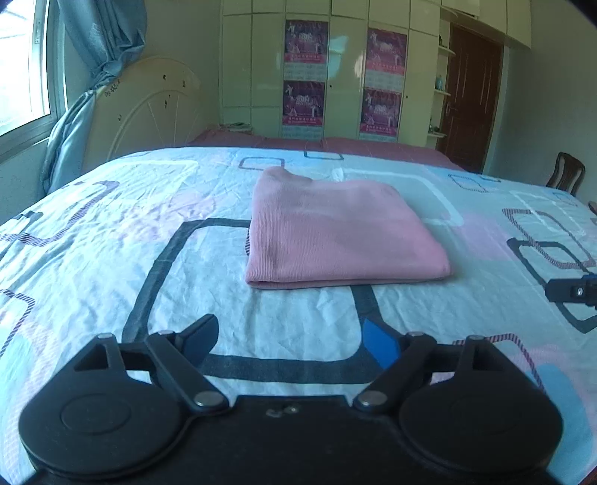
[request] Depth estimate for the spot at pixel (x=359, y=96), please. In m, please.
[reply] 2.310
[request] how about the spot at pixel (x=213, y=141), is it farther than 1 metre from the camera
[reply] Yes.
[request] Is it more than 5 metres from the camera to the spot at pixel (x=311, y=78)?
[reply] No.
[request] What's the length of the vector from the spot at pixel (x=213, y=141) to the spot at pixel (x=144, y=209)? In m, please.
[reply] 1.594
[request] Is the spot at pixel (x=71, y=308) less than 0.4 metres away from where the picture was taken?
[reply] Yes.
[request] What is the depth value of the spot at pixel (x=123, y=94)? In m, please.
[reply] 0.888
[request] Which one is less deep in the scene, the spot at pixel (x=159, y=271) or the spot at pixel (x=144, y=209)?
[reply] spot at pixel (x=159, y=271)
